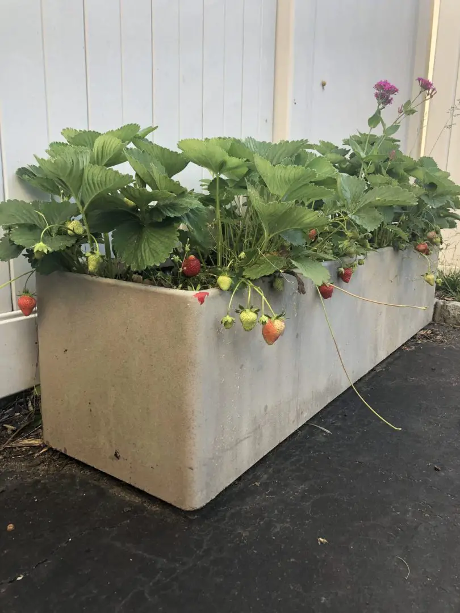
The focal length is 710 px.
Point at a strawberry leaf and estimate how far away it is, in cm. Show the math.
Position in the image: (144, 243)
Endpoints: (113, 247), (176, 239)
Size in pixels = √((176 - 113)² + (247 - 239)²) = 64 px
Actual size ≈ 8.5 cm
Depth = focal length · actual size / size in pixels = 710 · 8.5 / 64 = 94.3 cm
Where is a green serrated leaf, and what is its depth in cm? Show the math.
Position in the image: (284, 215)
Endpoints: (253, 206), (324, 225)
Size in pixels = √((324 - 253)² + (225 - 206)²) = 73 px
Actual size ≈ 9.7 cm
Depth = focal length · actual size / size in pixels = 710 · 9.7 / 73 = 94.3 cm
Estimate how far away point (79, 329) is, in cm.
103.0
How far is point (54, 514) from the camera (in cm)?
96.0
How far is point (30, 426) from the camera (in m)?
1.168
